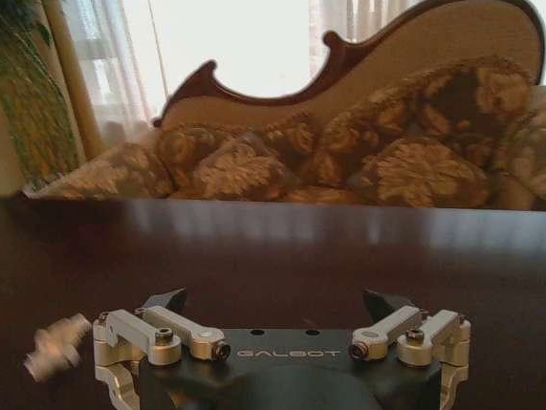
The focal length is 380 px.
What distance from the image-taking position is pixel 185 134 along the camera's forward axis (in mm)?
1629

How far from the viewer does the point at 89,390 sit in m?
0.291

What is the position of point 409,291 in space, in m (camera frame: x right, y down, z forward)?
(0.136, 0.087, 0.377)

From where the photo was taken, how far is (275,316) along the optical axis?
0.357 meters

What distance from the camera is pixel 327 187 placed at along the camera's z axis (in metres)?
1.513

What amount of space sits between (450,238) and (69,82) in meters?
2.691

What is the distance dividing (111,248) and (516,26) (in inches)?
63.90

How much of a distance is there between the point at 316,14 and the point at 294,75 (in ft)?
1.140

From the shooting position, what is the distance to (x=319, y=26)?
2.127 m

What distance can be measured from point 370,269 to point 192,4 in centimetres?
225.4

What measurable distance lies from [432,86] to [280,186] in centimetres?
64.9

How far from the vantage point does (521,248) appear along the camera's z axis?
0.429 m

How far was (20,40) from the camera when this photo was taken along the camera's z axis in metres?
1.722

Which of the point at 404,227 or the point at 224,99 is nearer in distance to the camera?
the point at 404,227

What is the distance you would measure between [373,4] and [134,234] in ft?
6.682

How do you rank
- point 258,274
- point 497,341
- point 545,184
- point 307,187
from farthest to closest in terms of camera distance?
point 307,187 > point 545,184 > point 258,274 > point 497,341

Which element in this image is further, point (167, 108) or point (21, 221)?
point (167, 108)

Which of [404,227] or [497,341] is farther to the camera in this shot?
[404,227]

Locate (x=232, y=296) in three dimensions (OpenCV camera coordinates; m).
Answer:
(-0.042, 0.095, 0.385)

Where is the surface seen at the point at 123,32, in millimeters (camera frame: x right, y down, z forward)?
(-954, -1102, 2354)

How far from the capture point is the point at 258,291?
1.284 ft

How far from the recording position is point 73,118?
2520 millimetres

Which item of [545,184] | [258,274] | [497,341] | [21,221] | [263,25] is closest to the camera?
[497,341]
